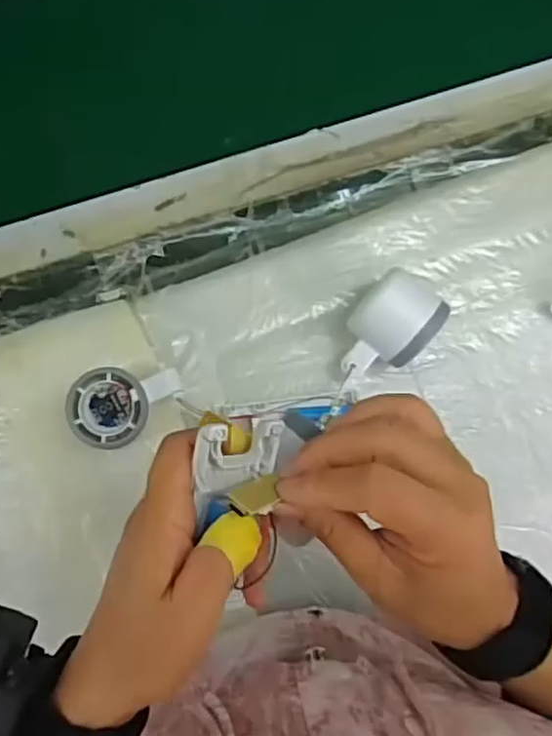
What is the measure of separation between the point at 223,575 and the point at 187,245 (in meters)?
0.336

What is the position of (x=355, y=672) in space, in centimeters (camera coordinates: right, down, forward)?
(3.5, 14.8, 33.0)

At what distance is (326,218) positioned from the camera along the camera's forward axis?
0.561m

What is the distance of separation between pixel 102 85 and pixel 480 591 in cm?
74.8

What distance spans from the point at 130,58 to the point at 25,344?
47.7 centimetres

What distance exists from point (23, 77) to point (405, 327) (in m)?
0.572

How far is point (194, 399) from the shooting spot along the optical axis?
533mm

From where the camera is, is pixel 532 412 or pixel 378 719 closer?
pixel 378 719

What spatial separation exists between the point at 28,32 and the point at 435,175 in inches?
19.98

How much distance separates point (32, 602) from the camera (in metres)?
0.489

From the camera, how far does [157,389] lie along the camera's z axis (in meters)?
0.487

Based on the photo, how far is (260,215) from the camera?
557 mm

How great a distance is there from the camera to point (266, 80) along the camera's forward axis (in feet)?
2.743

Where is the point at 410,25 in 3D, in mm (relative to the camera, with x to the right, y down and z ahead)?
(130, -355, 763)

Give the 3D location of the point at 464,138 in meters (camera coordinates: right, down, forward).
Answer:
(0.141, -0.178, 0.577)

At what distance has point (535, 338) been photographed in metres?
0.560

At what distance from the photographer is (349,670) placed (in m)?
0.332

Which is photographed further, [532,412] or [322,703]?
[532,412]

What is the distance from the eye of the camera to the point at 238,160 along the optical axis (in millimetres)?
561

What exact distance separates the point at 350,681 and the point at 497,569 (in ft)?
0.285
